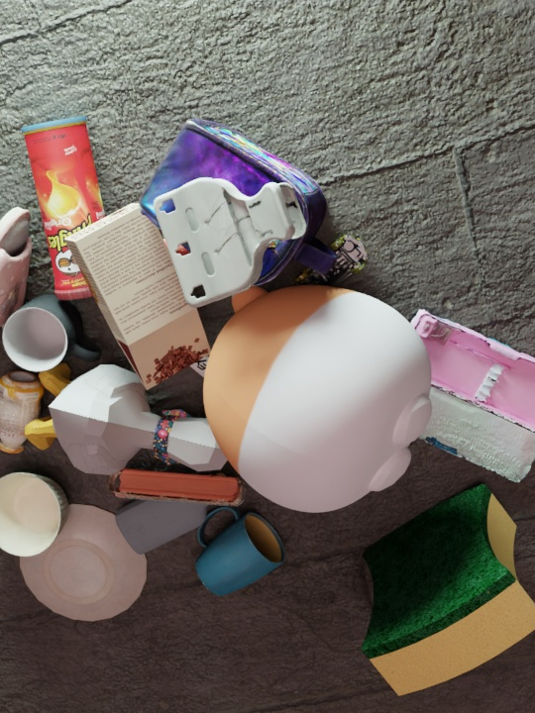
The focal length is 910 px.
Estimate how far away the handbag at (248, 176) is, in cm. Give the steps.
Opposite edges: (162, 161), (334, 265)
Actual size parallel to the image plane ≈ 23.3 cm
Apparent size = √((334 − 162)² + (265 − 161)²) = 201 px
Distance = focal length × actual size / apparent size = 910 × 23.3 / 201 = 105.5 cm
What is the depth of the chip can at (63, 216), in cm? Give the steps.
Opposite edges: (53, 121), (88, 297)
Actual size parallel to the image plane ≈ 22.4 cm
Apparent size = √((88 − 53)² + (297 − 121)²) = 179 px
Distance = focal length × actual size / apparent size = 910 × 22.4 / 179 = 113.9 cm
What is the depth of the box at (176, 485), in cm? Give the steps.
Opposite edges: (110, 482), (241, 491)
Actual size parallel to the image plane ≈ 17.5 cm
Apparent size = √((241 − 110)² + (491 − 482)²) = 131 px
Distance = focal length × actual size / apparent size = 910 × 17.5 / 131 = 121.6 cm
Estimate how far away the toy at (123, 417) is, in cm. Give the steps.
Opposite edges: (74, 380), (216, 470)
Actual size parallel to the image plane ≈ 21.5 cm
Apparent size = √((216 − 74)² + (470 − 380)²) = 168 px
Distance = focal length × actual size / apparent size = 910 × 21.5 / 168 = 116.5 cm
